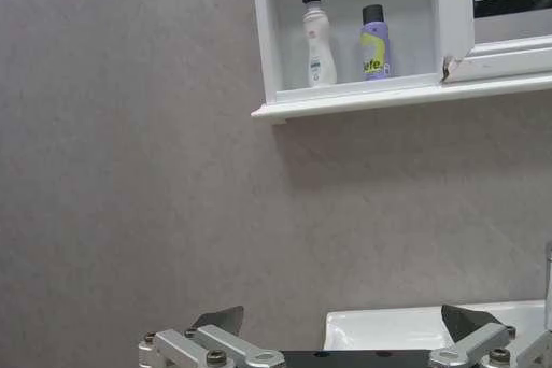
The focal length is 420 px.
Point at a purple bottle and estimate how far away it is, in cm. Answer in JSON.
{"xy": [376, 48], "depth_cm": 66.6}
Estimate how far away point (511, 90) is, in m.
0.613
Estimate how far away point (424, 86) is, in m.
0.636
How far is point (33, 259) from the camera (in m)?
0.888
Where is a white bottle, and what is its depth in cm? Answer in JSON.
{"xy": [321, 62], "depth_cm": 67.7}
